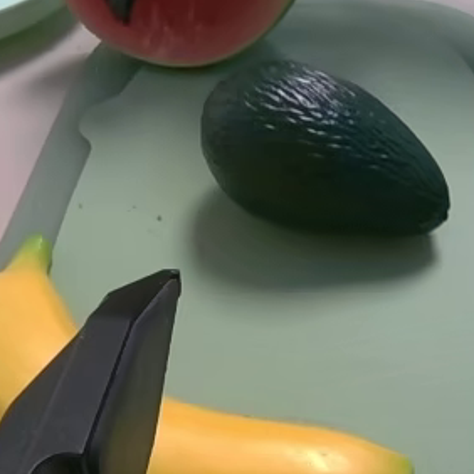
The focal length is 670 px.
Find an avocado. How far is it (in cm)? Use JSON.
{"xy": [305, 150], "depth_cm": 22.4}
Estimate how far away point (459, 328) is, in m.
0.24
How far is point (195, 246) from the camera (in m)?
0.27
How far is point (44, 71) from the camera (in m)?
0.34
